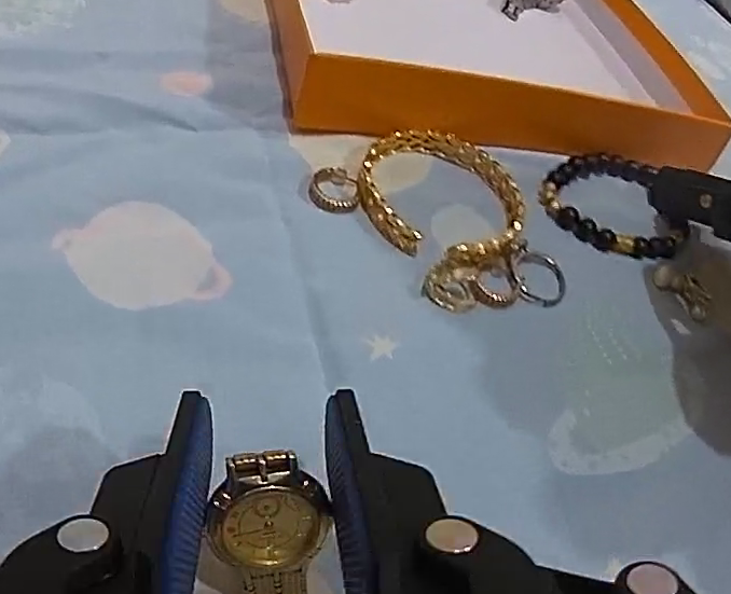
Q: How far does the camera sit from point (486, 234)?
[A] 32.0cm
[B] 22.5cm
A: [B] 22.5cm
Q: For this image, is the camera closer to point (457, 231) or not, when compared with point (203, 249)?
[A] Yes
[B] No
A: [B] No
Q: does point (247, 492) sit further than 5.5cm away from the lens
[A] Yes
[B] No
A: [A] Yes
Q: What's the distance from my viewpoint to point (441, 52)?
[A] 14.1cm
[B] 60.4cm
[C] 29.2cm
[D] 125.0cm
A: [C] 29.2cm
Q: What's the length of the vector from point (226, 180) to point (203, 249)?
[A] 1.5cm
[B] 3.0cm
[C] 0.8cm
A: [B] 3.0cm
Q: distance camera point (258, 201)
[A] 5.9cm
[B] 11.0cm
[C] 20.7cm
[D] 38.9cm
A: [C] 20.7cm
Q: What distance is there between point (258, 201) and point (441, 52)?
[A] 13.7cm
[B] 9.2cm
A: [A] 13.7cm
Q: How far is point (226, 180) from where the picture was taken?
[A] 33.6cm
[B] 20.8cm
A: [B] 20.8cm
